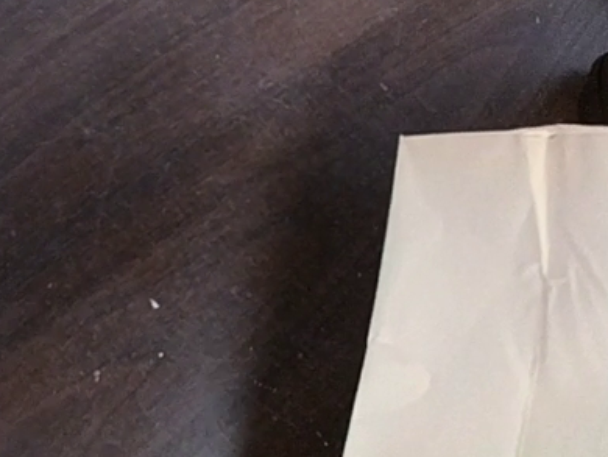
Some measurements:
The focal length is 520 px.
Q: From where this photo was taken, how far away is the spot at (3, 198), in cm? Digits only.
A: 19.8
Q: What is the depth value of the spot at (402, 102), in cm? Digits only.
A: 25.8
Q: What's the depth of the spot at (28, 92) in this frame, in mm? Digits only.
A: 205
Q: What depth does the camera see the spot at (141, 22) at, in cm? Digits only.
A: 22.4
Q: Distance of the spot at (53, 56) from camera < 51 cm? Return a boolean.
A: True
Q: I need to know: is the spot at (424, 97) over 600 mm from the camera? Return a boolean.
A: False
